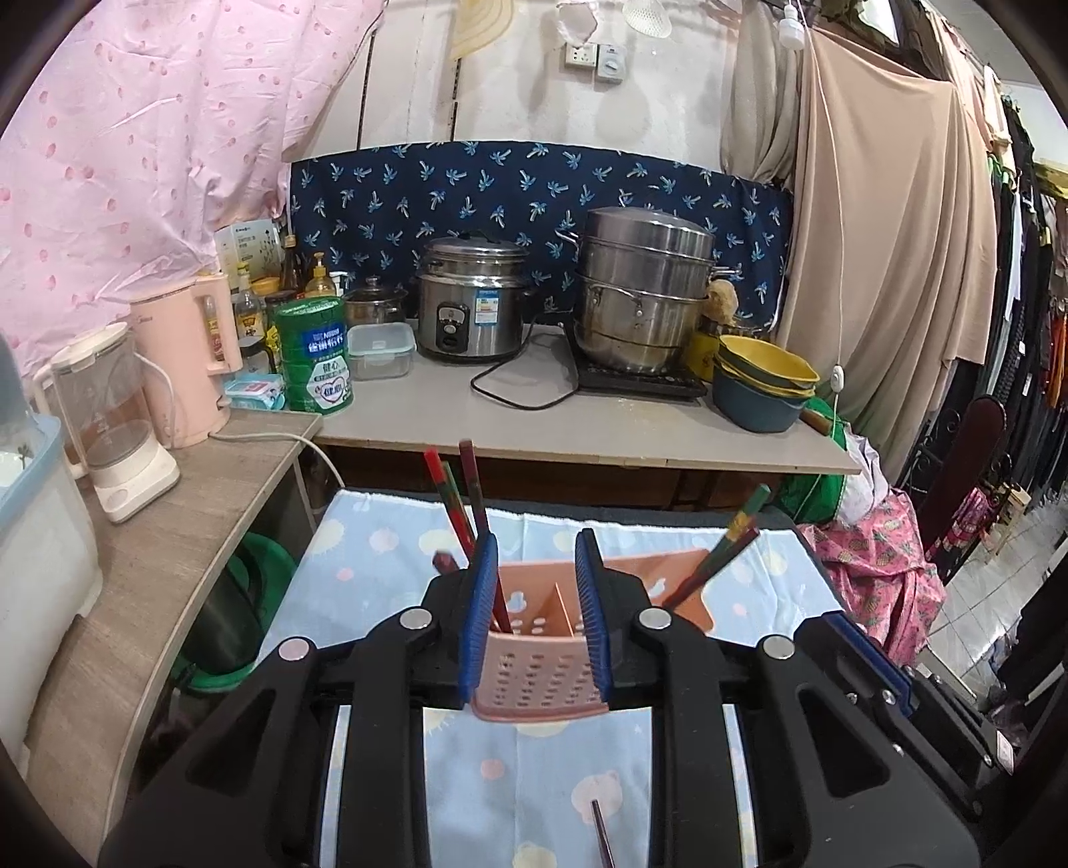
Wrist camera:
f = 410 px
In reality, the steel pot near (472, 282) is 220 mm wide.
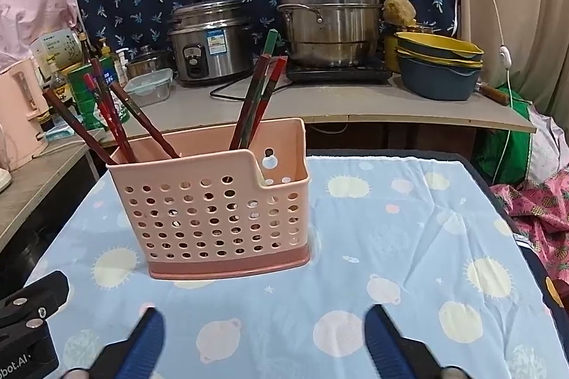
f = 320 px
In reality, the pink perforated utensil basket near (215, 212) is 178 mm wide.
